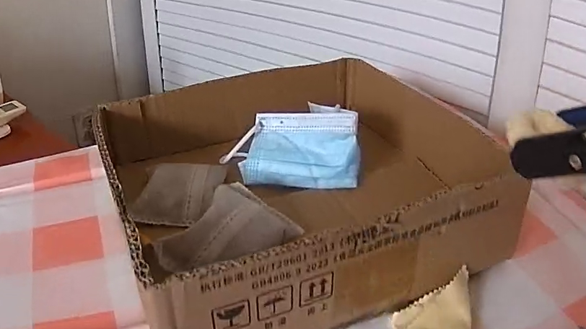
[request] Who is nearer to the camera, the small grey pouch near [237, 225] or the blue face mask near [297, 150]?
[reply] small grey pouch
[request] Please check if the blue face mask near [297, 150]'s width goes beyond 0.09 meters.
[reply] nope
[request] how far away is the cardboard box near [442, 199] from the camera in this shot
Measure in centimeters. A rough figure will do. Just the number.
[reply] 28
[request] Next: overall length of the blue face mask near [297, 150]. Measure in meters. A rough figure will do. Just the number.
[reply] 0.10
